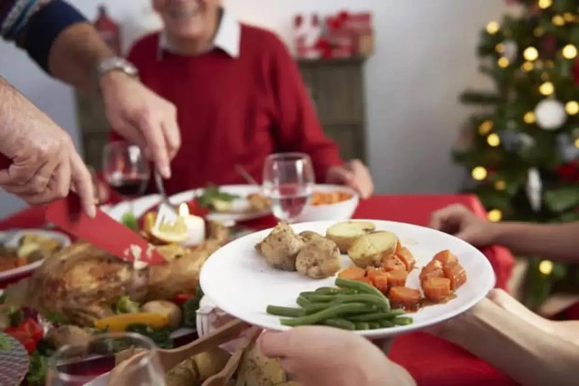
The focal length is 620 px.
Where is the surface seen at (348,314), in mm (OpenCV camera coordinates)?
(60, 125, 639)

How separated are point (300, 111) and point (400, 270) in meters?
1.38

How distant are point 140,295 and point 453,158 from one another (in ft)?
8.00

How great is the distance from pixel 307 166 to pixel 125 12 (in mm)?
2668

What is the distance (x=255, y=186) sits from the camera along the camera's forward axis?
5.23 ft

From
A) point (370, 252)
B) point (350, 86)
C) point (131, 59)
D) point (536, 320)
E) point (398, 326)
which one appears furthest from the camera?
point (350, 86)

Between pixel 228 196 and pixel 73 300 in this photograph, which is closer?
pixel 73 300

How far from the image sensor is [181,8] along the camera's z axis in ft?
6.37

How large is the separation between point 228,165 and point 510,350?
53.9 inches

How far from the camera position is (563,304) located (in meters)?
2.57

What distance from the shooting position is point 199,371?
66 centimetres

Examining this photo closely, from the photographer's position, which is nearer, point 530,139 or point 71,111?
point 530,139

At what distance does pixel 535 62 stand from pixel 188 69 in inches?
61.9

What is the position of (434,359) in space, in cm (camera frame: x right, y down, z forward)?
(19, 22, 82)

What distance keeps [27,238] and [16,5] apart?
560mm

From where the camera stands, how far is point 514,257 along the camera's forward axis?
6.68 ft

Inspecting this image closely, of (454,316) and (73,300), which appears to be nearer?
(454,316)

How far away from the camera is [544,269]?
2627 millimetres

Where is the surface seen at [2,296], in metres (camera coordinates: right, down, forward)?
(-0.44, 0.16, 0.96)

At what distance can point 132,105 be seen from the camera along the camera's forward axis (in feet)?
4.21

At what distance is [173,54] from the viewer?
6.86ft

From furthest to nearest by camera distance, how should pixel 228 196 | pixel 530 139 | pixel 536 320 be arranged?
pixel 530 139
pixel 228 196
pixel 536 320

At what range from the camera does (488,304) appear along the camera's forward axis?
831mm
